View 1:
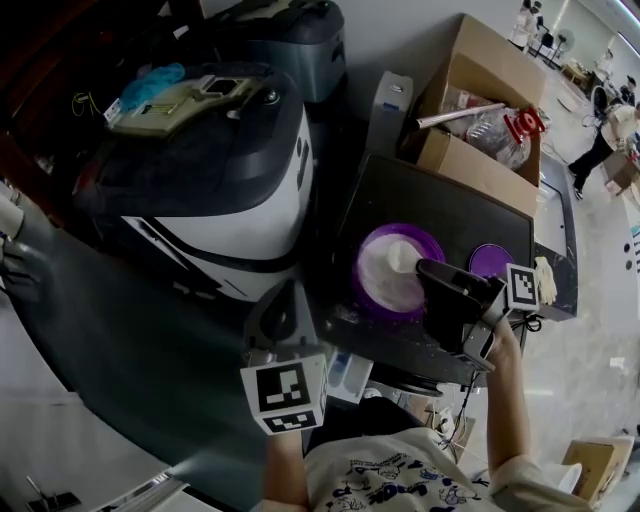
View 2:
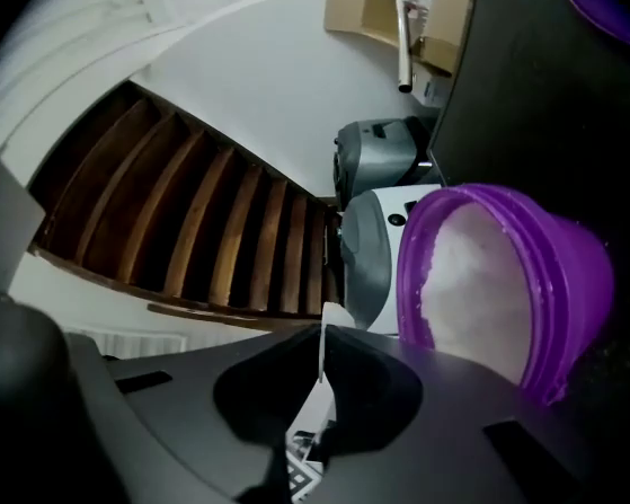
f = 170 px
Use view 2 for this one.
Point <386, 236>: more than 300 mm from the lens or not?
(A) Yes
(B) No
A
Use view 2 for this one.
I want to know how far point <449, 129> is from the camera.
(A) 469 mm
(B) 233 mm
B
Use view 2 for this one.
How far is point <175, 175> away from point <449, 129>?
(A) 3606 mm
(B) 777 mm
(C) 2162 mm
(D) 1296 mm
D
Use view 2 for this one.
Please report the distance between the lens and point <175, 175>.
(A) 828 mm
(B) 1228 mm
A
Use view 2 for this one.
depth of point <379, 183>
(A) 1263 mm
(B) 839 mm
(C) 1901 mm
B
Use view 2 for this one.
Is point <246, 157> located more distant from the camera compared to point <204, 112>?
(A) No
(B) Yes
B
